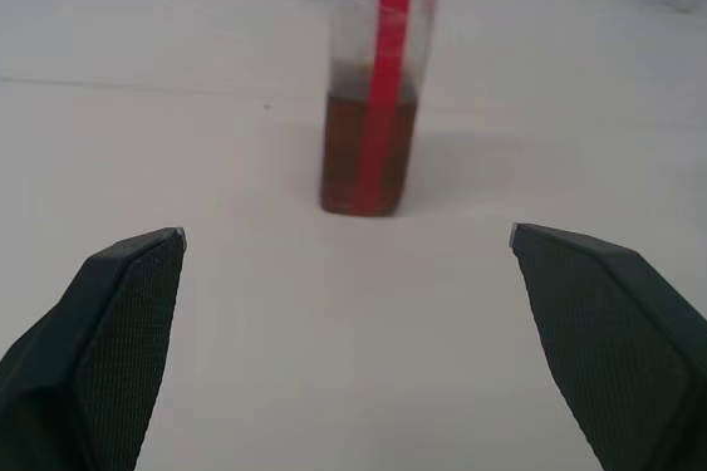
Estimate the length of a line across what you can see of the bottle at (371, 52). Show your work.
Real size ≈ 3.9 cm
Edges: (331, 47), (427, 59)
Size in the image = √((427 - 331)² + (59 - 47)²) = 97 px
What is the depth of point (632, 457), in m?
0.067
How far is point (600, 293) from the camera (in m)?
0.074
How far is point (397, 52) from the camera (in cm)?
19.7
